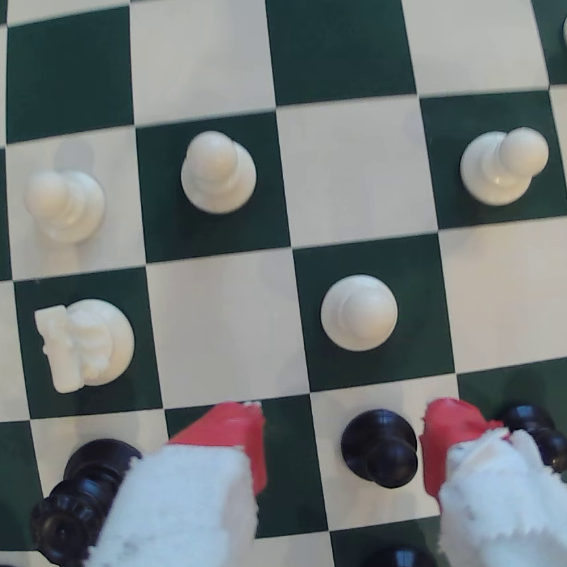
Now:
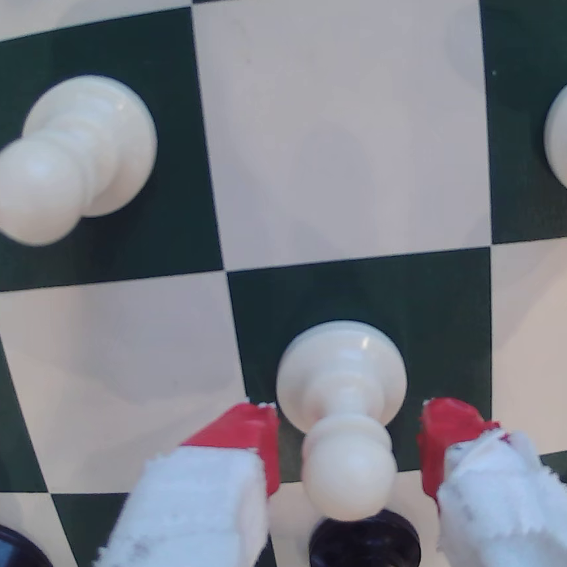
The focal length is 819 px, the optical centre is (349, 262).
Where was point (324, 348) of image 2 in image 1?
[348, 288]
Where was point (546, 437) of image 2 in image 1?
[489, 356]
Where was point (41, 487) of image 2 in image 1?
[158, 404]
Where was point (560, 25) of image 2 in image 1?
[462, 113]
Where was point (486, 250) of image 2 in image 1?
[435, 234]
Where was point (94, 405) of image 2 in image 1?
[206, 340]
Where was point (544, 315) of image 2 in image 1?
[474, 274]
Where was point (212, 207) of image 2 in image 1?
[285, 212]
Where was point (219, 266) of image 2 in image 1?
[288, 244]
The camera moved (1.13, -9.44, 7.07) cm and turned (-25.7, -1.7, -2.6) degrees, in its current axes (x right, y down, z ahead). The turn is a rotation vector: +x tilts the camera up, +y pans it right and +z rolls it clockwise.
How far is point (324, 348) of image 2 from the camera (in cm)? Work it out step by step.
Same point in image 1: (348, 288)
Lens distortion: small
Corrected for the turn = (348, 288) rotated by (25.7, 1.7, 2.6) degrees = (381, -100)
Shift in y = -100 - 348 = -448 px
Pixels from centre = -100 - 262 = -362 px
Depth = (focal length × move down - pixels from centre × move ahead) / shift = (819 × (-9.44) - (-362) × 7.07) / (-448) = (-7731.36 - (-2559.34)) / (-448) = -5172.02 / (-448) = 11.5 cm
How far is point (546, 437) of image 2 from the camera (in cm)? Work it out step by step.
Same point in image 1: (489, 356)
Lens distortion: too large to triangulate
Depth ≈ 12.7 cm
